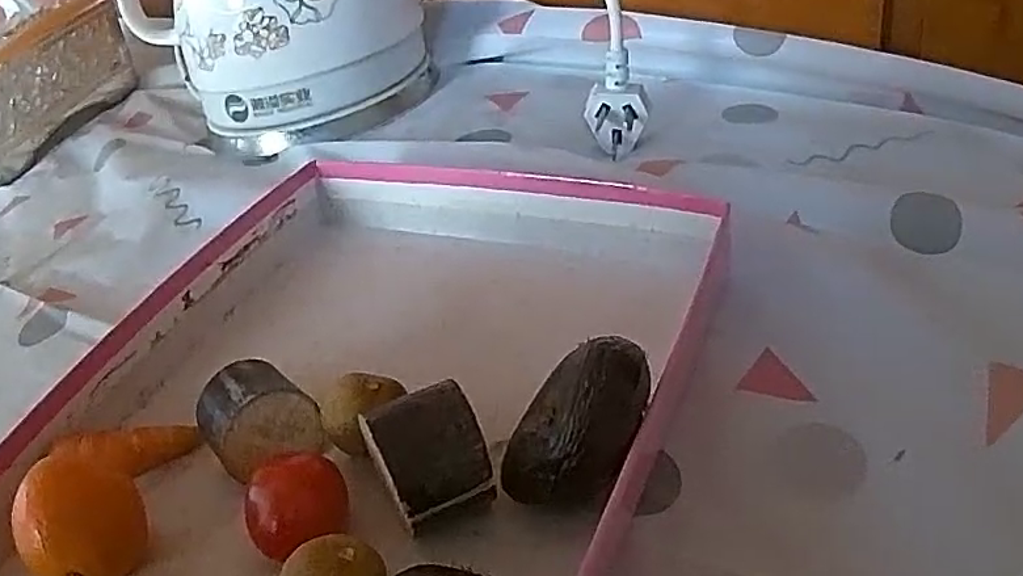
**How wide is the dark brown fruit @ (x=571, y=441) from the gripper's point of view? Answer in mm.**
Roughly 28 millimetres.

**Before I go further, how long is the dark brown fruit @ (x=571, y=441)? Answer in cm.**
close to 4.6 centimetres

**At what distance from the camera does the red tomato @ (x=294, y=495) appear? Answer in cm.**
Looks like 19.6 centimetres.

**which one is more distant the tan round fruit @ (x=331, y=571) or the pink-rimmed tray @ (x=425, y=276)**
I'd go with the pink-rimmed tray.

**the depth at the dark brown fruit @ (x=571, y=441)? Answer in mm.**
The camera is 193 millimetres from the dark brown fruit @ (x=571, y=441).

